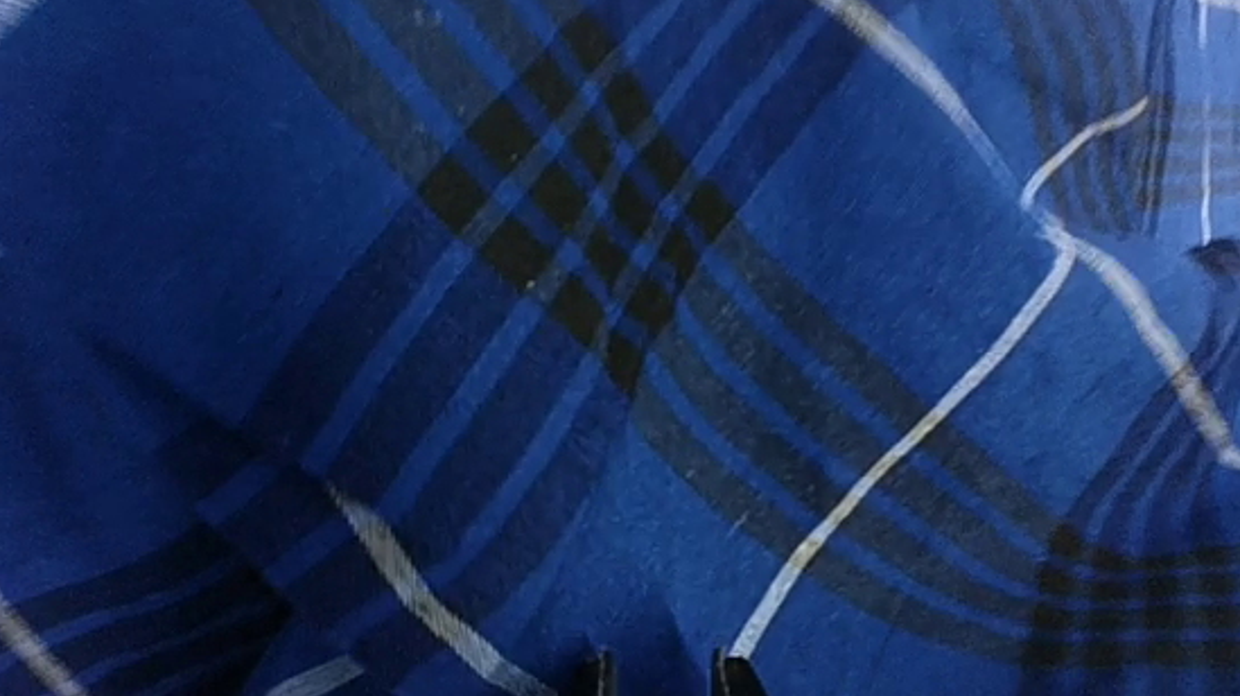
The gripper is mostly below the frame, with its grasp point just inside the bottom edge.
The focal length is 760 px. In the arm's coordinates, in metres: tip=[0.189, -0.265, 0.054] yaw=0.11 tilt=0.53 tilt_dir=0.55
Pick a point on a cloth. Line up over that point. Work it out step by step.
Cloth: pixel (540, 206)
Where the gripper would land: (618, 634)
Gap right in the picture ≈ -0.004 m
Gap up in the picture ≈ 0.063 m
Picture right, in the arm's axes = (cos(yaw), sin(yaw)) = (cos(0.11), sin(0.11)) = (0.994, 0.110)
Picture up, in the arm's axes = (-sin(yaw), cos(yaw)) = (-0.110, 0.994)
Move = gap right × picture right + gap up × picture up = -0.004 × (0.994, 0.110) + 0.063 × (-0.110, 0.994) = (-0.011, 0.062) m
New position = tip + move = (0.189, -0.265) + (-0.011, 0.062) = (0.178, -0.203) m
Distance to move = √((-0.011)² + 0.062²) = 0.063 m
Lined up before the move (within 0.02 m)? 0.063 ≥ 0.02, so no
